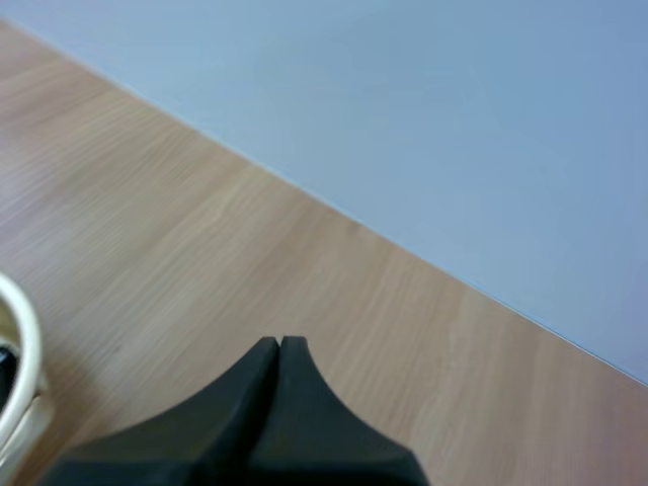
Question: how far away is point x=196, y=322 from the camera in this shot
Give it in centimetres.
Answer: Point x=196, y=322 sits about 31.6 cm away.

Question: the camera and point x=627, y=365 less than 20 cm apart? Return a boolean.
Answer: false

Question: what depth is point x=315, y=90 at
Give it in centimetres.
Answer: 33.3 cm, roughly.

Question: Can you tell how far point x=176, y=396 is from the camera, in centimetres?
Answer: Looks like 28.1 cm.

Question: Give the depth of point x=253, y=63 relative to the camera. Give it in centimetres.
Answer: Estimated at 34.5 cm.

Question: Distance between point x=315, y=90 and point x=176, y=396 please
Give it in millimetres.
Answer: It comes to 266 mm.

